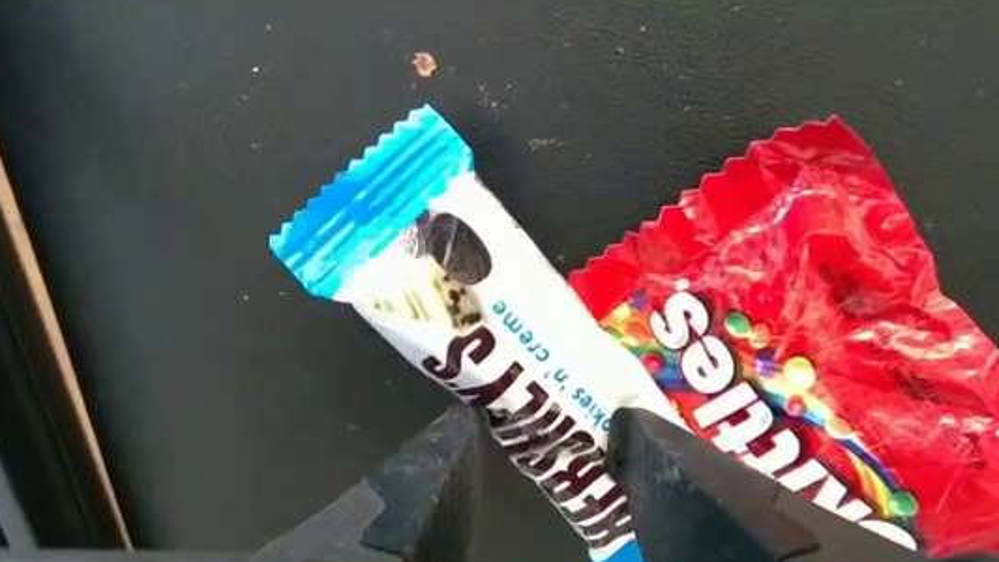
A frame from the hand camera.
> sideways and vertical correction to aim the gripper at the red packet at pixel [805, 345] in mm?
35 millimetres right / 22 millimetres up.
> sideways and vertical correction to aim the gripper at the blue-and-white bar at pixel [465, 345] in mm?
17 millimetres left / 20 millimetres up.
